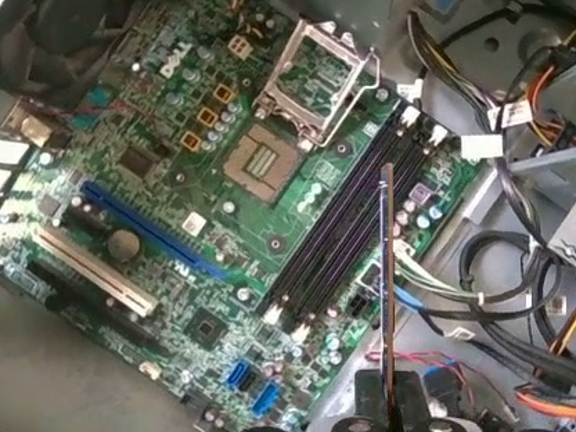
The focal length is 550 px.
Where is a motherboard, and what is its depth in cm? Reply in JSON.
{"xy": [197, 227], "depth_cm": 35.5}
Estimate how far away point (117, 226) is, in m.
0.354
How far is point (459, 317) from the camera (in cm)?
32.2
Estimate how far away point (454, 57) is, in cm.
36.3
